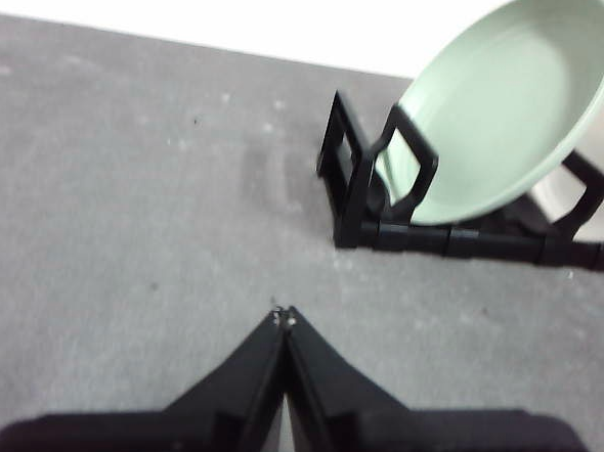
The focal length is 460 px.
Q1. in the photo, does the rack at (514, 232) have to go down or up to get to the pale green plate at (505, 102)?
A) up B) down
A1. A

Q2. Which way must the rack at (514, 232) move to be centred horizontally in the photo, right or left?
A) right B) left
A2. B

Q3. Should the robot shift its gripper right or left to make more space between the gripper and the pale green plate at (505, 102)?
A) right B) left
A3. B

